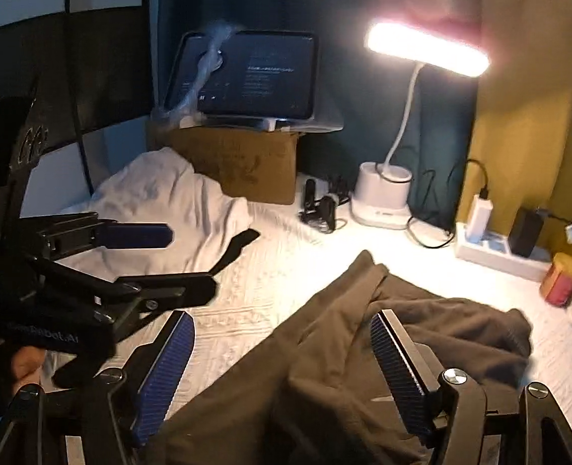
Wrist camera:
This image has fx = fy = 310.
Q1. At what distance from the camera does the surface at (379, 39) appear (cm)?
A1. 27.5 centimetres

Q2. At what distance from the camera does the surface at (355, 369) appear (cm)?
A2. 26.2 centimetres

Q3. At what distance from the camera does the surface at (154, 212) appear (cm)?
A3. 40.5 centimetres

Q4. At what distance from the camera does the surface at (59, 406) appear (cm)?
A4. 5.9 centimetres

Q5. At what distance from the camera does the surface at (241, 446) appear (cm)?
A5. 20.3 centimetres

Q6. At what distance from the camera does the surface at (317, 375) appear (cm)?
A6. 25.6 centimetres

